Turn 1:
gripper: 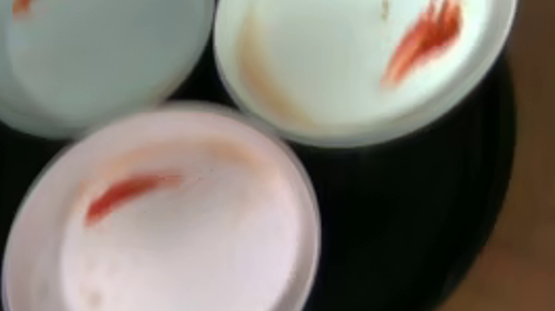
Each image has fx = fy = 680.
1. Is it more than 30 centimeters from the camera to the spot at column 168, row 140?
yes
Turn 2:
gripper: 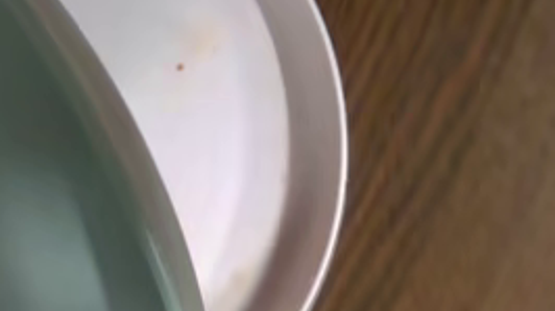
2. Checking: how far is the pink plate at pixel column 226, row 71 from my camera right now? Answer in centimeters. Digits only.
19.7
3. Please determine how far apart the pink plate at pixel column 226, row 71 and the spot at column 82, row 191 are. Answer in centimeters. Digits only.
9.0
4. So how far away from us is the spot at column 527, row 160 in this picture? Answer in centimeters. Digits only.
18.8
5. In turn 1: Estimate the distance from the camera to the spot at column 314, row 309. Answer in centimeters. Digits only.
38.1
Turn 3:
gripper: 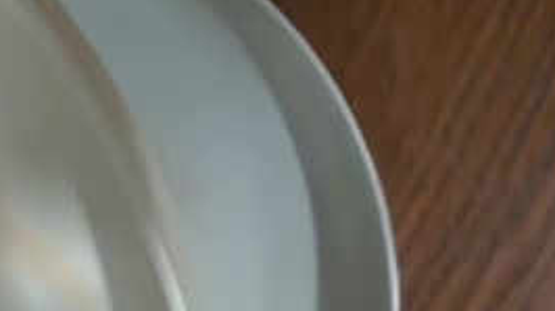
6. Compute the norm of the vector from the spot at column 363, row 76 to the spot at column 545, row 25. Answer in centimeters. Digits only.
4.3
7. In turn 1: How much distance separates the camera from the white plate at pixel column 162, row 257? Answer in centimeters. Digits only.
40.1
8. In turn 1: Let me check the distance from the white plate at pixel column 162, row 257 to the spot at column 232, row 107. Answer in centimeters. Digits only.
11.2
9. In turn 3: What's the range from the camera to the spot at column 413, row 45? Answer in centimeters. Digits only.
17.2
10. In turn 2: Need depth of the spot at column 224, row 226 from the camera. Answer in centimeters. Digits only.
20.3
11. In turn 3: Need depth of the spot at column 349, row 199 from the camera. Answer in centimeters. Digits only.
16.9
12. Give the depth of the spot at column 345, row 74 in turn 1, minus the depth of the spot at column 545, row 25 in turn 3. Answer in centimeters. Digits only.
26.6
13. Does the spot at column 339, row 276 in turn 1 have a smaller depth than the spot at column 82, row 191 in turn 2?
no
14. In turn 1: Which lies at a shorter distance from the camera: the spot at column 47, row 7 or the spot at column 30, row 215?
spot at column 30, row 215
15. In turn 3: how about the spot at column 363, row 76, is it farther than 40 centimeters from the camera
no
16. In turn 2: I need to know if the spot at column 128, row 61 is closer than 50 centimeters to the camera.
yes
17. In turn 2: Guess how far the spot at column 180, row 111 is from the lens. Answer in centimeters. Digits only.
20.1
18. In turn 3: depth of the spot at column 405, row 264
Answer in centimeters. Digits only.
17.0
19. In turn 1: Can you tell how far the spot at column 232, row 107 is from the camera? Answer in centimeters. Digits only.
45.1
